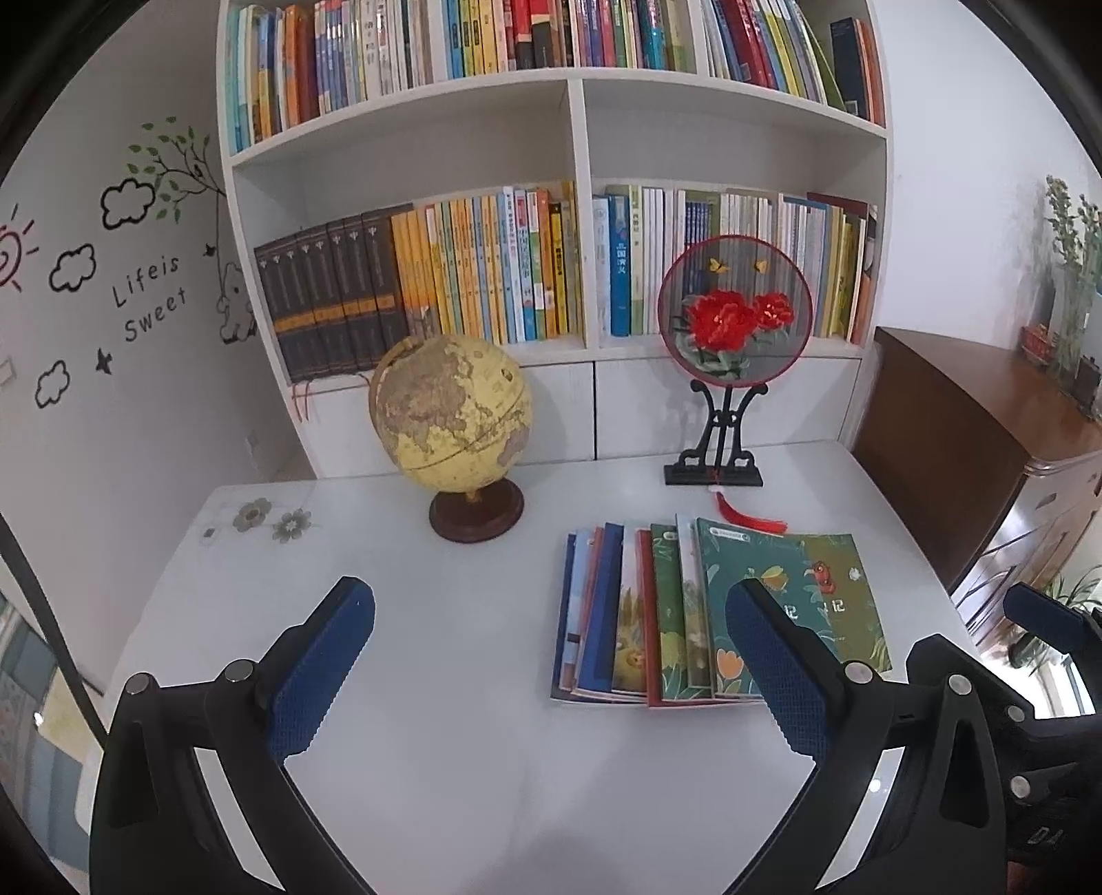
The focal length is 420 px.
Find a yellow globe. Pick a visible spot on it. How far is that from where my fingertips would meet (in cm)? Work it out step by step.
Where the fingertips would meet: pixel (546, 569), depth ≈ 13.1 cm
Yellow globe: pixel (451, 414), depth ≈ 42.4 cm
Ahead = object depth - fingertip depth = 42.4 - 13.1 = 29.3 cm
Right of the fingertips ≈ -9.7 cm
Down from the fingertips ≈ -8.1 cm
Distance = √(ahead² + right² + down²) = √(29.3² + (-9.7)² + (-8.1)²) = 31.9 cm
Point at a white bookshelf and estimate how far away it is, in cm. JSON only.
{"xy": [579, 138], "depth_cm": 40.4}
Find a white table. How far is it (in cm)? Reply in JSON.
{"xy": [448, 742], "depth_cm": 34.0}
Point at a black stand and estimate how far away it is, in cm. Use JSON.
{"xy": [722, 473], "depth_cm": 61.3}
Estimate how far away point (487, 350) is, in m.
0.46
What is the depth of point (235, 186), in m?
0.39
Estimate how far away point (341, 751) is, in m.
0.32
